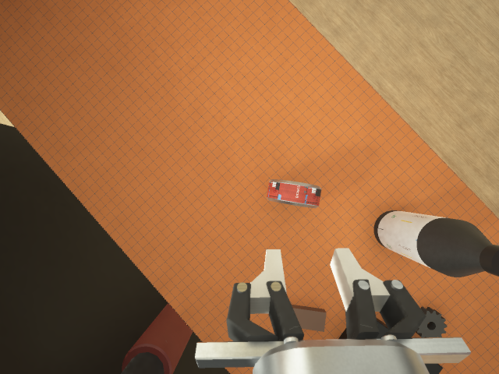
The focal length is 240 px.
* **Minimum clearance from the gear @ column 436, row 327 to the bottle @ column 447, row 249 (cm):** 11 centimetres
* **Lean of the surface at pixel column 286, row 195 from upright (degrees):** 69°
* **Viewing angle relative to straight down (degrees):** 3°
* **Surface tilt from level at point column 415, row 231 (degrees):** 90°
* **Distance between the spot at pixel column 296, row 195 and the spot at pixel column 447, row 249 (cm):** 18 centimetres
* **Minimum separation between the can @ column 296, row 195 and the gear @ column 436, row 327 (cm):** 26 centimetres
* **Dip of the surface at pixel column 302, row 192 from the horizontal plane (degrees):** 9°
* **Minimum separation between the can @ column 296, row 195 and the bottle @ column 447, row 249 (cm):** 11 centimetres
